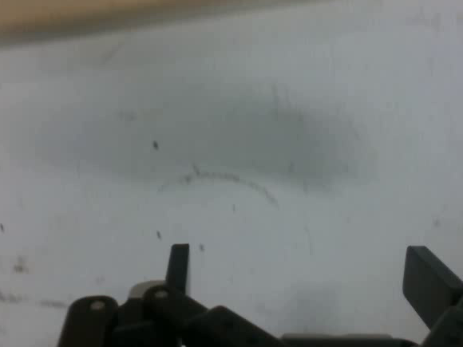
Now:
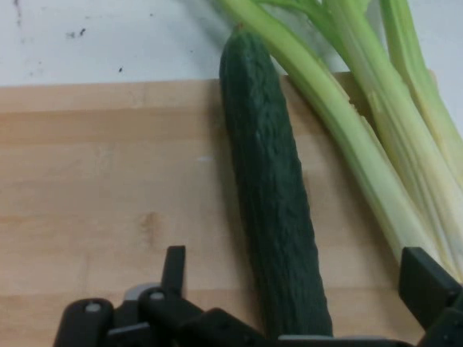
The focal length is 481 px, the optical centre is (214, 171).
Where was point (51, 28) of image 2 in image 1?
out of view
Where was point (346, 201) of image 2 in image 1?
out of view
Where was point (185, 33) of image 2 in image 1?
out of view
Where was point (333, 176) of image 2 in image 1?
out of view
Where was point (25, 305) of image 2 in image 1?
out of view
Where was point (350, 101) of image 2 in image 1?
out of view
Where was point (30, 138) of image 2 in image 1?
out of view
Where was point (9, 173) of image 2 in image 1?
out of view
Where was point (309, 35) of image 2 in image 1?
out of view
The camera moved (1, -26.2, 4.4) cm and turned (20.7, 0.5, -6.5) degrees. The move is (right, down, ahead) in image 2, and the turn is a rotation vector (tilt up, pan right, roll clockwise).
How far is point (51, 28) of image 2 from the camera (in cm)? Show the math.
In image 1: out of view, so can't triangulate
Depth by eye ≈ 35.5 cm
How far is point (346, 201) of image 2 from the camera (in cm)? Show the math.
In image 1: out of view, so can't triangulate
Depth by eye ≈ 29.1 cm
